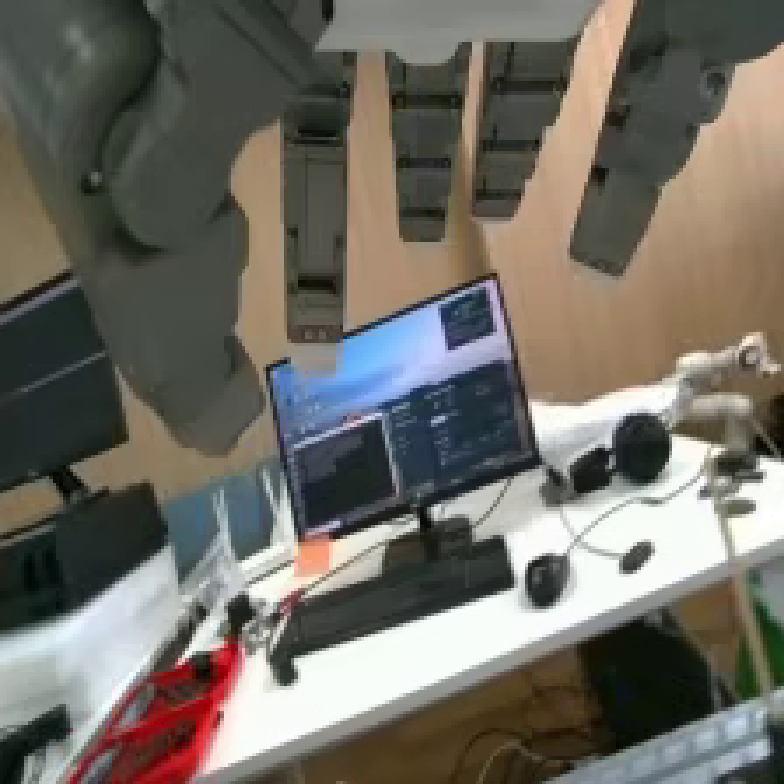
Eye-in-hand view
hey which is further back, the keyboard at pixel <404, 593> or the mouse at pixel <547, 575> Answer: the keyboard
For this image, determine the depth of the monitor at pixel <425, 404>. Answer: approx. 1019 millimeters
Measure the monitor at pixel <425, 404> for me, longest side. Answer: approx. 524 millimeters
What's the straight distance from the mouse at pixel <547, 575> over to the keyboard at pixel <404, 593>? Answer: approx. 263 millimeters
